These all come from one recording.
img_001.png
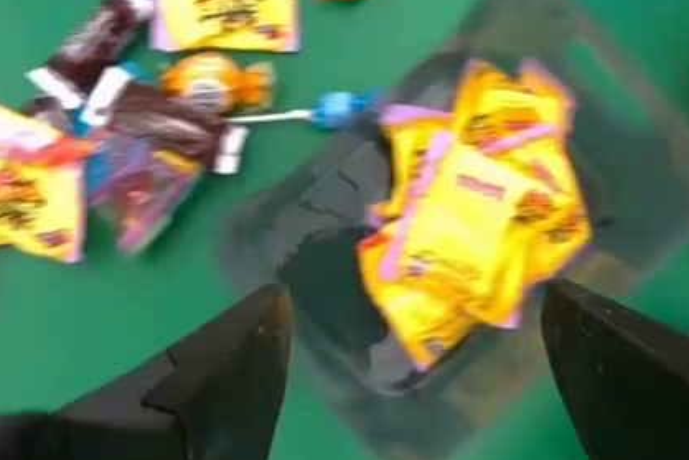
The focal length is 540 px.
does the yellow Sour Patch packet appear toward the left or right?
left
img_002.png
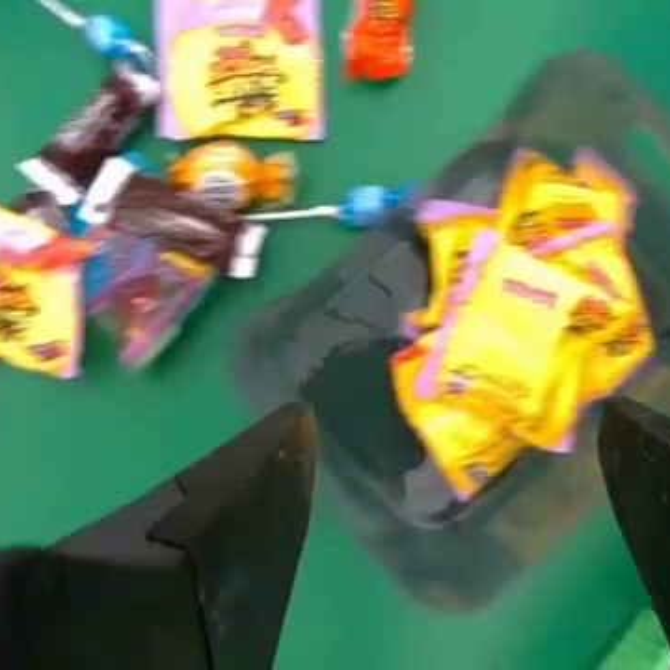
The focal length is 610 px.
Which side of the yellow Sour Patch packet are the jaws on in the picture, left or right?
right
